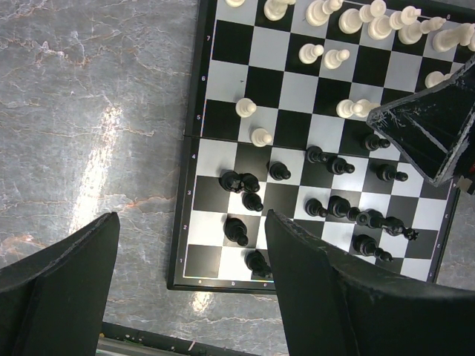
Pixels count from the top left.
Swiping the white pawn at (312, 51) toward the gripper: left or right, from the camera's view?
left

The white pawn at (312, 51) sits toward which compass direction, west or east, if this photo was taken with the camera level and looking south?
west

